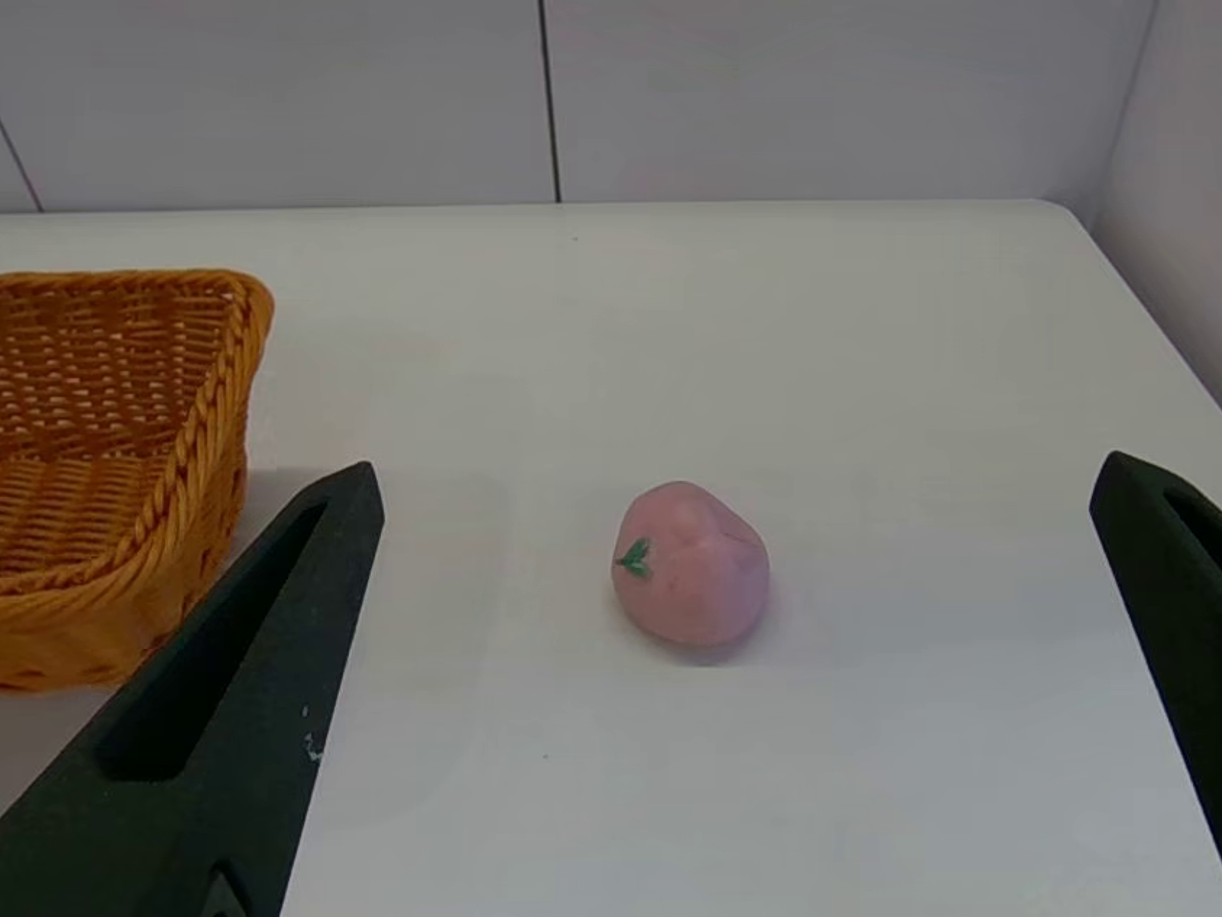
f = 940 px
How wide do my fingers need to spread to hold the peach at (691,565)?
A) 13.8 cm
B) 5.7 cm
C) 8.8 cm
B

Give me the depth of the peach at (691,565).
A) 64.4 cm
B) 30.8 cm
B

